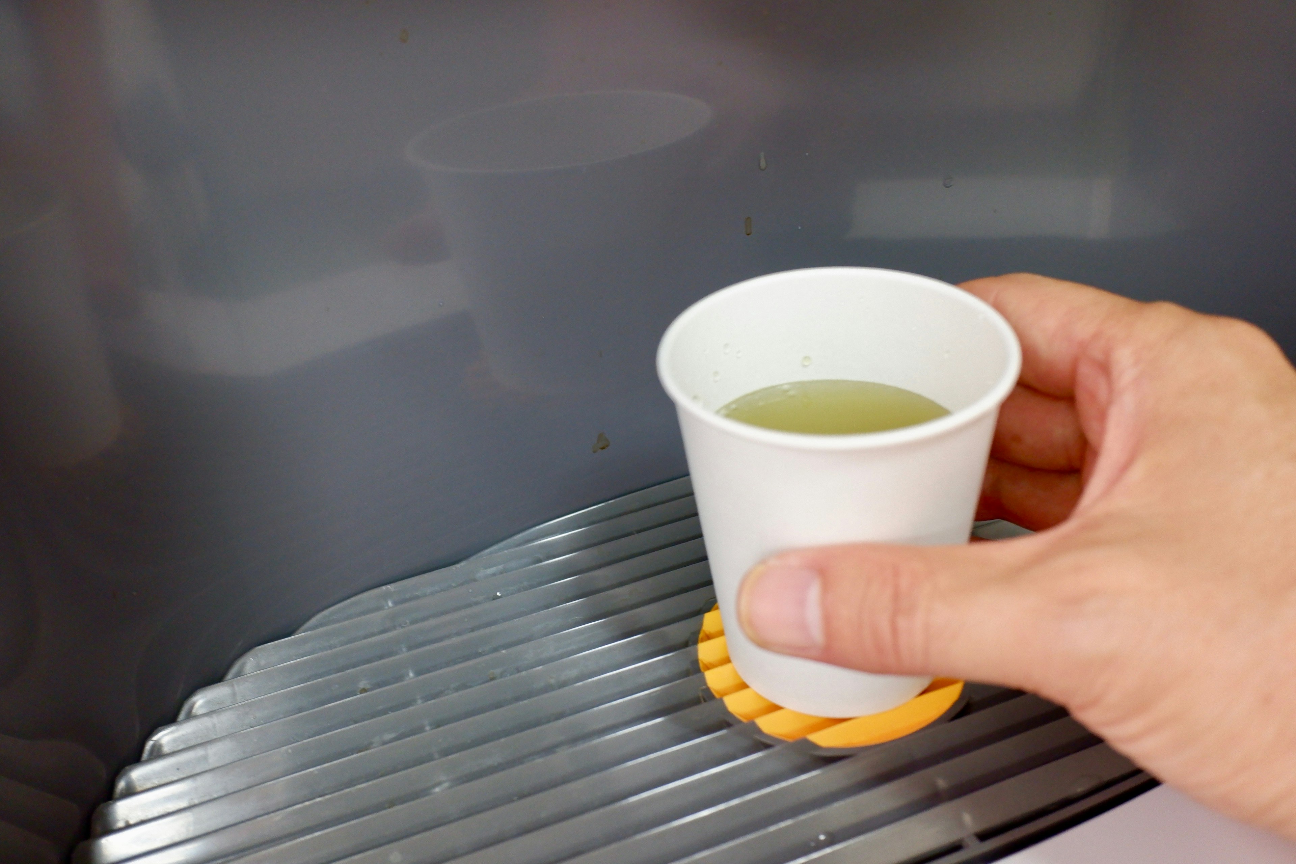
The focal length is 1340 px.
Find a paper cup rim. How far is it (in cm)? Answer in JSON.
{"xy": [859, 438], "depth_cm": 24.2}
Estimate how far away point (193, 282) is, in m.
0.31
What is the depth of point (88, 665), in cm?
31.2
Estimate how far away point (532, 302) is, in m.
0.35
